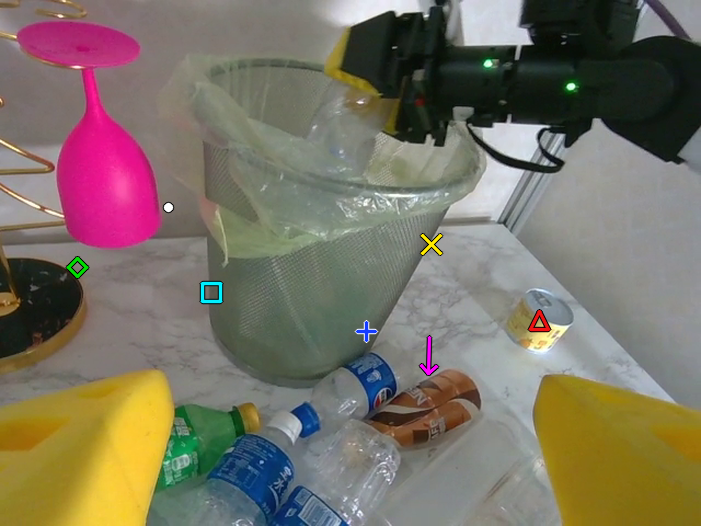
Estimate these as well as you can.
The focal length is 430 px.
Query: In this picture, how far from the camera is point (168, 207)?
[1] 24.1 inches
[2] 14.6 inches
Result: 1
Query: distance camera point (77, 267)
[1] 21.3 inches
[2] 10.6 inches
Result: 1
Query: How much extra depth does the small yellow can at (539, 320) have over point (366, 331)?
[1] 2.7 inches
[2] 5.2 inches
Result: 2
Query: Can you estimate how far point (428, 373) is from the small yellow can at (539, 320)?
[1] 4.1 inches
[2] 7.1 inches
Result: 2
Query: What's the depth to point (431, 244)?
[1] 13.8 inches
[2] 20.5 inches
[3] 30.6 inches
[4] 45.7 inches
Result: 3
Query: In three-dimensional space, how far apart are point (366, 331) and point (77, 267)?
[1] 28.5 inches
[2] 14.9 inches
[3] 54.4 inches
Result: 2
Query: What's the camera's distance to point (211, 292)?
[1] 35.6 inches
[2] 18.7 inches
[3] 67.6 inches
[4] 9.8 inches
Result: 2
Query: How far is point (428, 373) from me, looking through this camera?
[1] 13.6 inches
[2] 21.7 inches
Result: 2
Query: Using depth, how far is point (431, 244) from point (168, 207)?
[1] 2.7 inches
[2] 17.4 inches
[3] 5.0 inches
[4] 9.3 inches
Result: 2
